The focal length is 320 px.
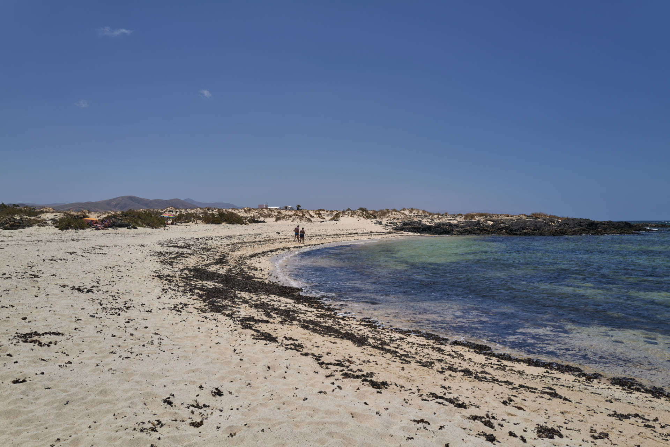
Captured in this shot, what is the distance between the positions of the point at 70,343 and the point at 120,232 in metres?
24.0

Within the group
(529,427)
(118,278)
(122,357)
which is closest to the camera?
(529,427)

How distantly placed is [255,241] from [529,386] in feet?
85.3

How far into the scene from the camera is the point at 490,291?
1477 cm

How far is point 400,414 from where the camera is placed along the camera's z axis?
4727mm

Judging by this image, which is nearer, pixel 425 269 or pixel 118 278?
pixel 118 278

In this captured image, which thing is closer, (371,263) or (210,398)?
(210,398)

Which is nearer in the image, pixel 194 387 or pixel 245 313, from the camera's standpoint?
pixel 194 387

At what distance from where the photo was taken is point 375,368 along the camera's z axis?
251 inches

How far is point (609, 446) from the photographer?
4.29 metres

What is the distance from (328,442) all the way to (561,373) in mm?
6021

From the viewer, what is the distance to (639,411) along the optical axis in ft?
18.0

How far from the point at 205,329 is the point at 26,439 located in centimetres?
401

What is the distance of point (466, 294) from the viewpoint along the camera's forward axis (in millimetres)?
14281

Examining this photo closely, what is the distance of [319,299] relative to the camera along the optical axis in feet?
41.5

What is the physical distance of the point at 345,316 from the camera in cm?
1069

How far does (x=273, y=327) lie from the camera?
845cm

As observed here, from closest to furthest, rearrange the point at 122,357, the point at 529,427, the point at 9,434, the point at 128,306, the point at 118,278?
the point at 9,434
the point at 529,427
the point at 122,357
the point at 128,306
the point at 118,278

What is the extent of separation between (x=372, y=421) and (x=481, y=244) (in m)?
34.1

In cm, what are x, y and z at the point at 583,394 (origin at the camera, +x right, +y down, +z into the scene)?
(471, 324, 604)

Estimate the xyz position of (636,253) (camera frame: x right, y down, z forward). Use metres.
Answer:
(25.21, 2.54, 26.72)

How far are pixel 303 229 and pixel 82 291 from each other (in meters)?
23.3

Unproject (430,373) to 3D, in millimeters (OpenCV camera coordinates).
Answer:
(1930, 3016, 6434)
